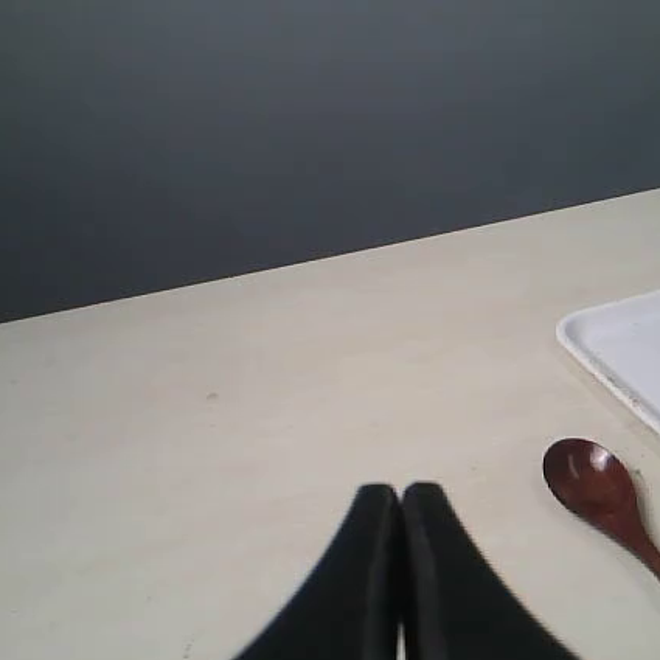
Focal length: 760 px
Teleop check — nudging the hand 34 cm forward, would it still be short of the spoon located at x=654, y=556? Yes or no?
no
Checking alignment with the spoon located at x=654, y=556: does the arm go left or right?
right
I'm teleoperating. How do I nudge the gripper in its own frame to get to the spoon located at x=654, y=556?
right 11.7 cm, down 14.2 cm, forward 18.9 cm
